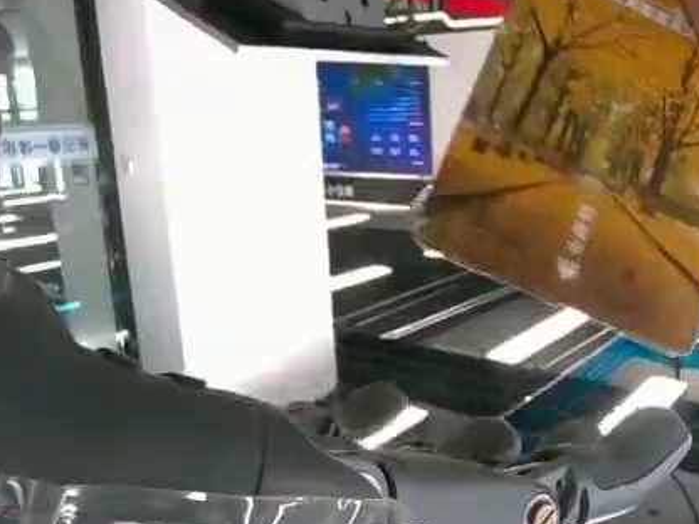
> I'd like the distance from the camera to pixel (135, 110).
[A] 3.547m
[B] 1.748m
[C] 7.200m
A
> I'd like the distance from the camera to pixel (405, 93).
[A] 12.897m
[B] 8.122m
B
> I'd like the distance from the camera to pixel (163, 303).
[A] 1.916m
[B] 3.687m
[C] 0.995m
B
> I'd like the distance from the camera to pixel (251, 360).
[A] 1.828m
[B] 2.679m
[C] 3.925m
C
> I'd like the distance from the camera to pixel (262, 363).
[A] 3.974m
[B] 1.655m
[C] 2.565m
A
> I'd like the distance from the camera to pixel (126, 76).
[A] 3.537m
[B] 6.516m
A
